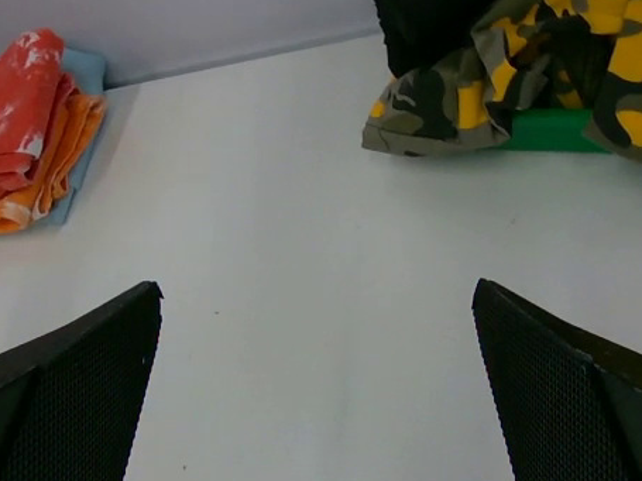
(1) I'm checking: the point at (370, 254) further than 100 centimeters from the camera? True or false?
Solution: false
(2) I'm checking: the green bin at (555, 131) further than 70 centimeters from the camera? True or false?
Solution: false
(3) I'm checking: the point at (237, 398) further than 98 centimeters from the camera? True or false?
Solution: false
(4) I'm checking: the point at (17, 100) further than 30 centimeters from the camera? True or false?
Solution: true
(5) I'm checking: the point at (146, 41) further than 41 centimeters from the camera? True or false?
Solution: true
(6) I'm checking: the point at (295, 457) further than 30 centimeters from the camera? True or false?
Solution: true
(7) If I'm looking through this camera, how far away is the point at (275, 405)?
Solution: around 46.0 centimeters
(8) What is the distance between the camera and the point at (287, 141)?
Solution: around 61.3 centimeters
